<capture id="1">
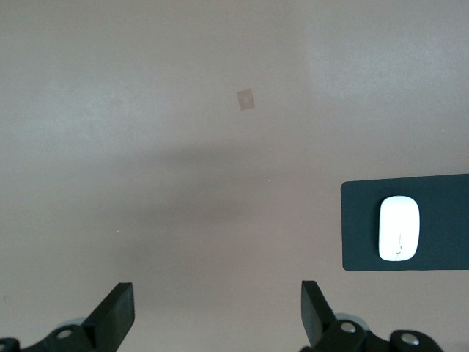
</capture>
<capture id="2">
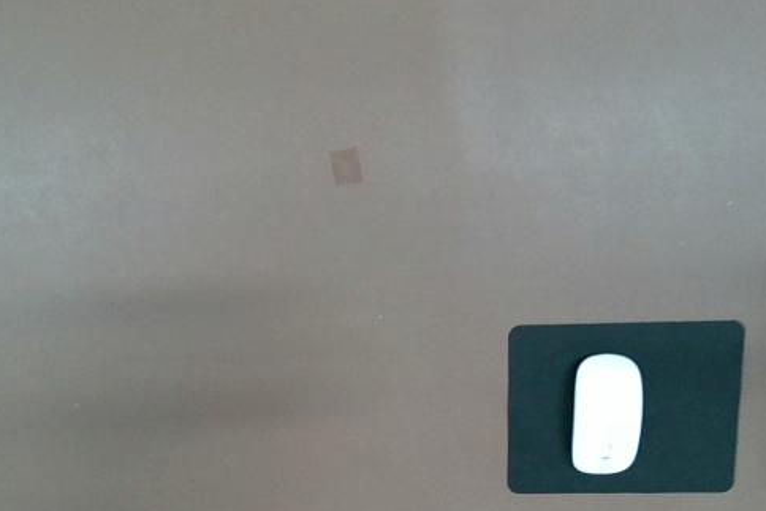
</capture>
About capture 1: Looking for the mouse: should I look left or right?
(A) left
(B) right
B
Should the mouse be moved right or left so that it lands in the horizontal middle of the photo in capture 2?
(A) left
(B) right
A
